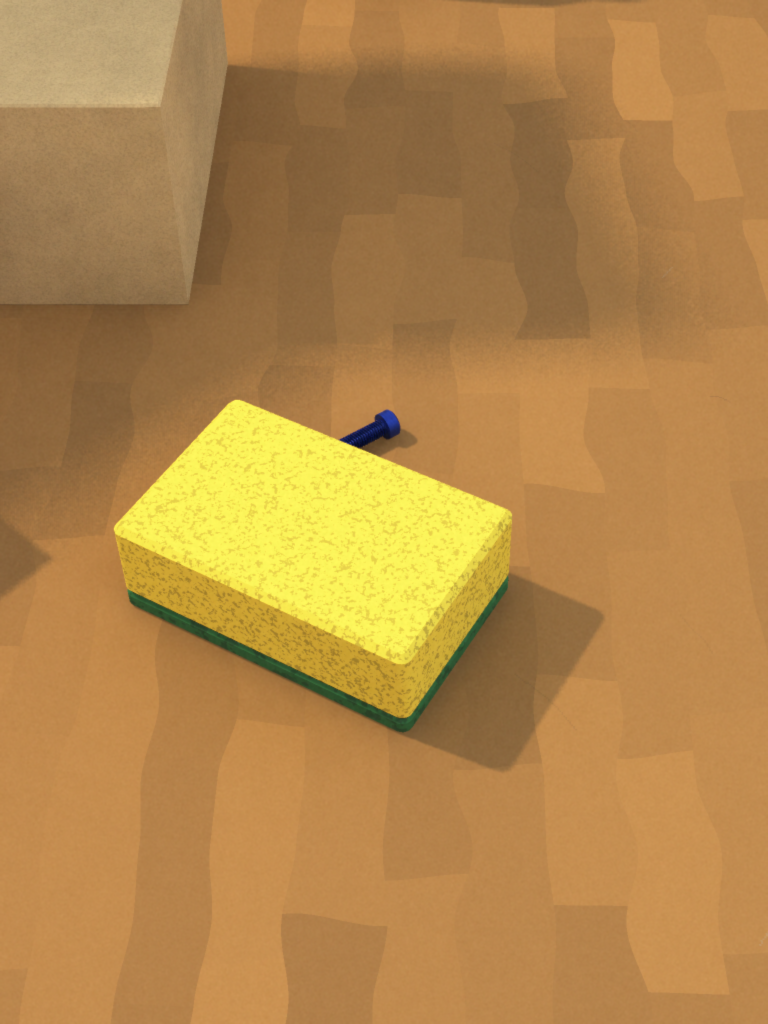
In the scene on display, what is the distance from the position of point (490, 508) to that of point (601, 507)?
0.06m

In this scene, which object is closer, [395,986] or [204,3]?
[395,986]

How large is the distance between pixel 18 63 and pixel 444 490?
0.21 metres

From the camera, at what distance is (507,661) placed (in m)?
0.47

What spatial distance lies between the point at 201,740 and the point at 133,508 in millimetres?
71

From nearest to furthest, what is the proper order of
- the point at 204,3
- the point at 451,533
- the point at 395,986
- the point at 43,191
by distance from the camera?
the point at 395,986
the point at 451,533
the point at 43,191
the point at 204,3

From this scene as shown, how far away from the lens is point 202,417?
1.766 feet

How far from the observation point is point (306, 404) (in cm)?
54.2

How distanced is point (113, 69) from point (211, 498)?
0.16 metres

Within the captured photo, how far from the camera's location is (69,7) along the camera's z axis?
556mm

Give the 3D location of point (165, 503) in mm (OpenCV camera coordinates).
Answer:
(-64, -2, 464)

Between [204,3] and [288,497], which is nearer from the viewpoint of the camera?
[288,497]

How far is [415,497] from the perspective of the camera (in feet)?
1.52

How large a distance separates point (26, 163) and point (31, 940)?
0.857ft

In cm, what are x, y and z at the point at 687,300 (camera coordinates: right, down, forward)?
(11.0, -7.7, 57.5)

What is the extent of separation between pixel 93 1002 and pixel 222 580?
11.8 centimetres

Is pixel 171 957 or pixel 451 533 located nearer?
pixel 171 957

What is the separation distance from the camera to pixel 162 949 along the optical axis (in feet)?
1.33

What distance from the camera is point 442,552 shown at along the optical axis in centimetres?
44.9

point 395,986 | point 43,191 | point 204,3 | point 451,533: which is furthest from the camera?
point 204,3

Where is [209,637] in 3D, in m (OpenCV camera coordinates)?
(-0.052, 0.037, 0.471)

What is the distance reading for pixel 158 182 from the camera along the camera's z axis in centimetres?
53.7

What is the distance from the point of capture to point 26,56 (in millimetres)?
536
